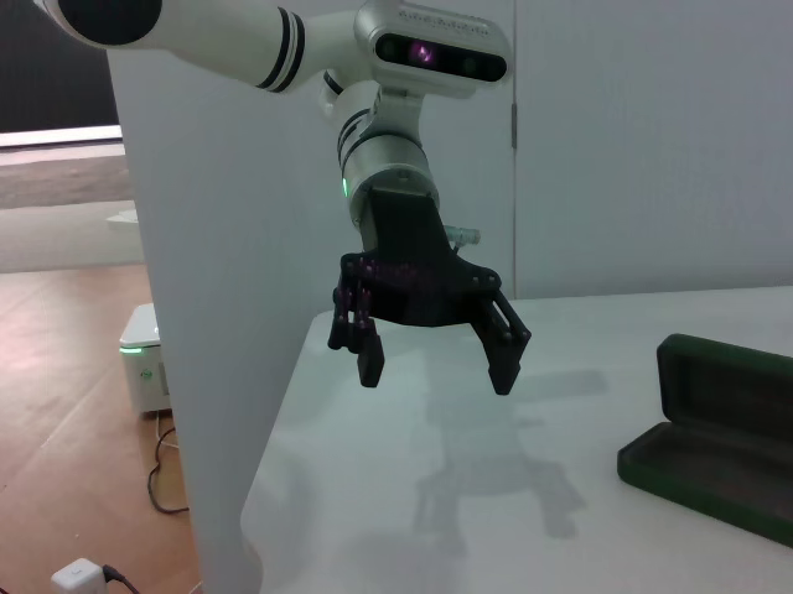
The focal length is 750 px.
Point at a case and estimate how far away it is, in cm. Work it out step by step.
Pixel: (719, 433)
Endpoints: (701, 511), (761, 351)
Apparent size = sqrt((761 - 701)^2 + (511 - 351)^2) = 171 px
True size: about 10.7 cm
Distance = focal length * true size / apparent size = 750 * 10.7 / 171 = 46.9 cm
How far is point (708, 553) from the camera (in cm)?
39.7
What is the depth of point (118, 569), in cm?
159.4
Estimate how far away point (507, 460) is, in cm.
48.2
